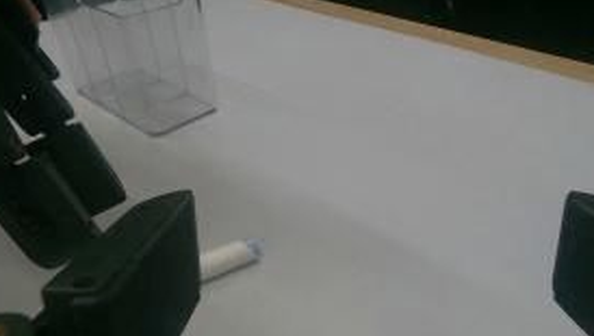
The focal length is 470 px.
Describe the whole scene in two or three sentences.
A pale tabletop is seen from between dark gripper fingers. A see-through container stands near the upper left, and a short white cylindrical item lies partly hidden behind the left finger. A tan edge runs along the far side of the surface, with darkness beyond it.
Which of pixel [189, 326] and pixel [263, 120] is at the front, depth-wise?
It's pixel [189, 326].
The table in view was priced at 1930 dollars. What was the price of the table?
1930 dollars
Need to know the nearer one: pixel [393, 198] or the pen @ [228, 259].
The nearer one is the pen @ [228, 259].
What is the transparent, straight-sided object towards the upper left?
A clear plastic container
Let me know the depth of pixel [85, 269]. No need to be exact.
Estimated at 67 mm.
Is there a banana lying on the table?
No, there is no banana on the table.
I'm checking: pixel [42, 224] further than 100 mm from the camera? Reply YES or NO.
YES
